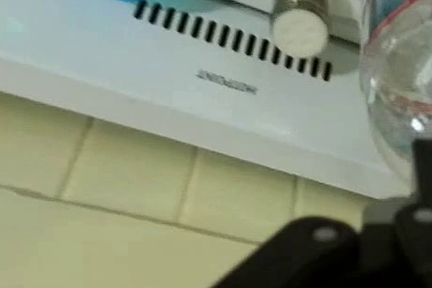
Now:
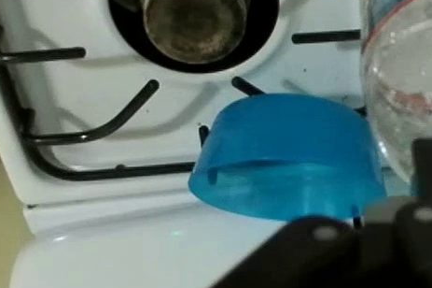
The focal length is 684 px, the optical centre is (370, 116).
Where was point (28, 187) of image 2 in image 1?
out of view
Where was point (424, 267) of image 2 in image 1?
on the gripper
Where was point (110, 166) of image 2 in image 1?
out of view
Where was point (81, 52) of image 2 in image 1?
out of view
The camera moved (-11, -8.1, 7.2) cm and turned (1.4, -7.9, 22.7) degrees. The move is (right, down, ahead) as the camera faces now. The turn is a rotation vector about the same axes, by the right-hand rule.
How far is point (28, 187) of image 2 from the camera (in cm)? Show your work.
Match in image 1: out of view, so can't triangulate
Depth ≈ 45.5 cm
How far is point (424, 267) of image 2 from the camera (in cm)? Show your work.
Match in image 1: it moves with the camera, so can't triangulate
Depth ≈ 10.4 cm
